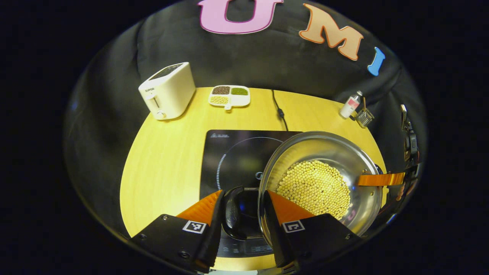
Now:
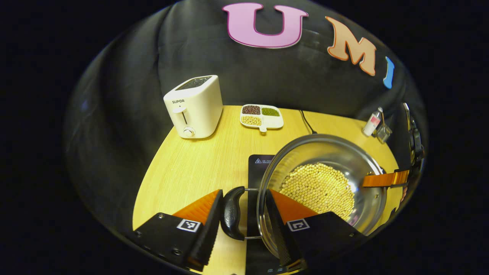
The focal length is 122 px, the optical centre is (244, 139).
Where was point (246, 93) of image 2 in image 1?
[217, 75]
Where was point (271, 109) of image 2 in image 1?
[240, 89]
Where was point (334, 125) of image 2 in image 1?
[307, 105]
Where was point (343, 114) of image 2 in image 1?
[320, 96]
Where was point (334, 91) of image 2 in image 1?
[308, 73]
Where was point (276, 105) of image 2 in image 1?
[247, 85]
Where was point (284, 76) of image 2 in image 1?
[253, 58]
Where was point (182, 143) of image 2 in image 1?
[157, 124]
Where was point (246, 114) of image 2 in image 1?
[216, 94]
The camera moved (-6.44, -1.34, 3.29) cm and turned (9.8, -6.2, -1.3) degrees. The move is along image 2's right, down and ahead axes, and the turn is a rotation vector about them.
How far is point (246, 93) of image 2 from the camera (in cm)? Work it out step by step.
Match in image 1: (217, 75)
Lens distortion: too large to triangulate
Depth by eye ≈ 46.2 cm
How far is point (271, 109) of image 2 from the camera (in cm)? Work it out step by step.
Match in image 1: (240, 89)
Lens distortion: too large to triangulate
Depth by eye ≈ 46.8 cm
